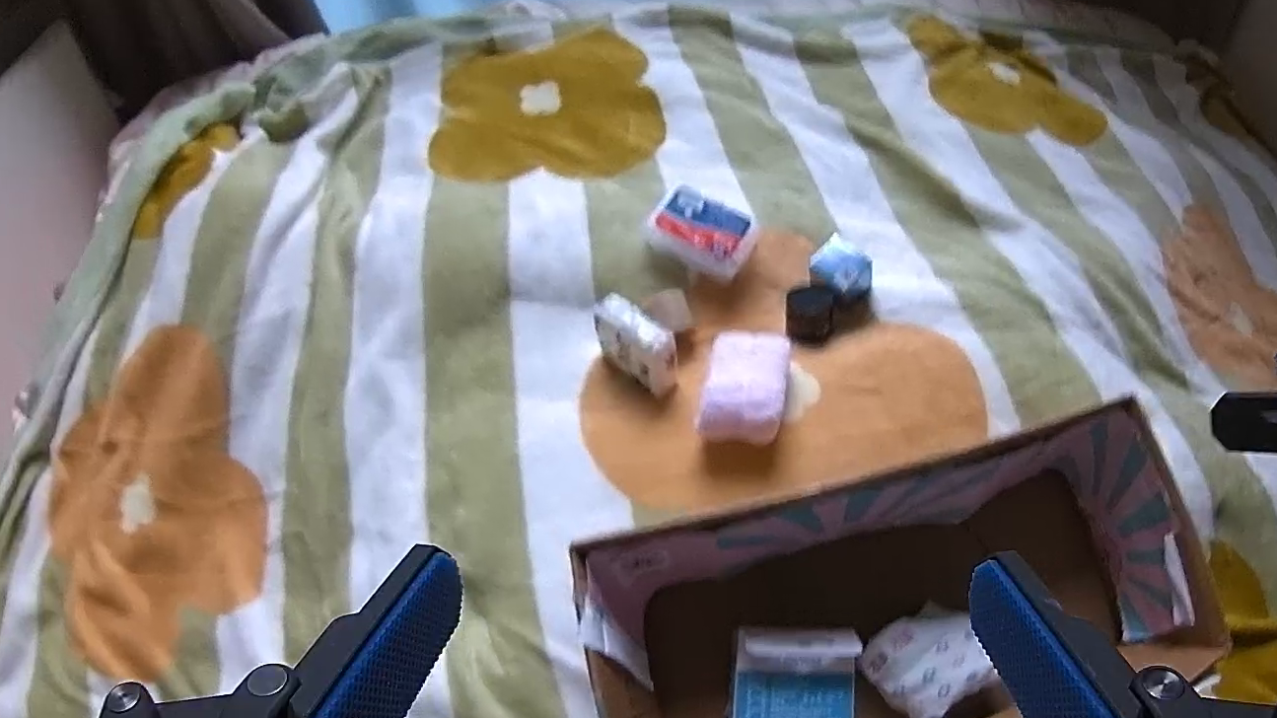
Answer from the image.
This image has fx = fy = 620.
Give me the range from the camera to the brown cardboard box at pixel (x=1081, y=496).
Around 14.2 inches.
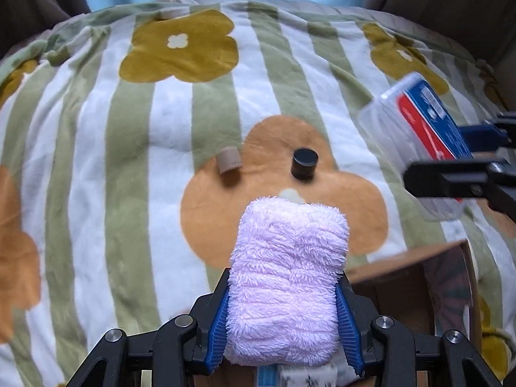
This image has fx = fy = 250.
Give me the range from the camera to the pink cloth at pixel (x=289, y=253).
Around 4.3 inches.
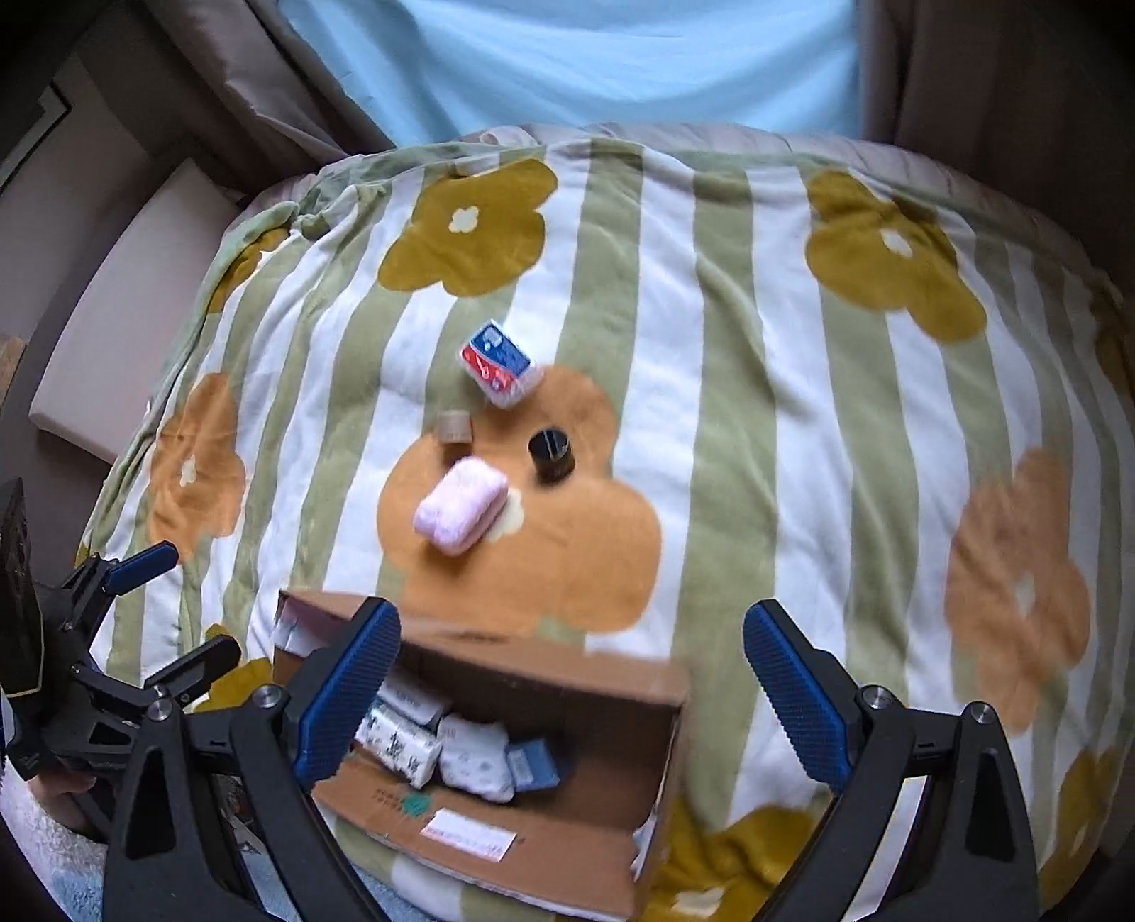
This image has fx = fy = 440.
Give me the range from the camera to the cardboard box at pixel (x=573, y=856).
Around 8.7 inches.
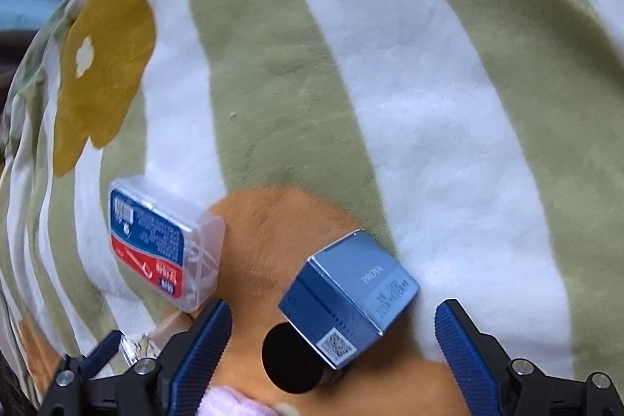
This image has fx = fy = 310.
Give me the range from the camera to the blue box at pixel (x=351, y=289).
Around 4.0 inches.
